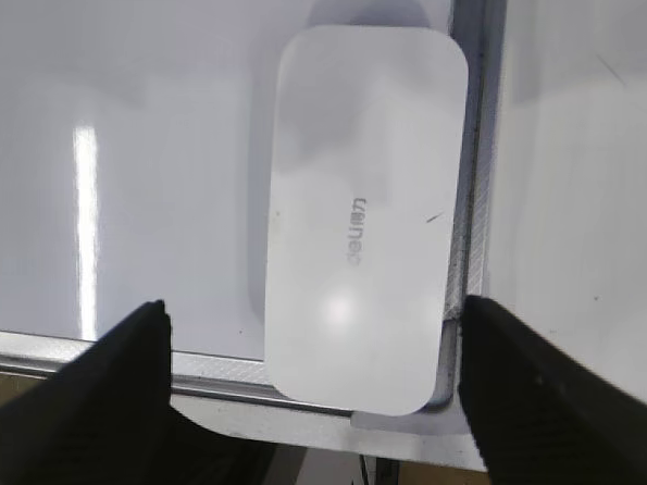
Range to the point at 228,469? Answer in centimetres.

Roughly 26.1 cm

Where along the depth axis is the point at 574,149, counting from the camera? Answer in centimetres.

Roughly 19.9 cm

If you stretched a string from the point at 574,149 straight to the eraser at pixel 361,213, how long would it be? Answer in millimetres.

Roughly 87 mm

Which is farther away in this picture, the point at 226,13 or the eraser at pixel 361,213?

The point at 226,13

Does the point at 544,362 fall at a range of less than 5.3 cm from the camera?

No

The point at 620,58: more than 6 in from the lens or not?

Yes

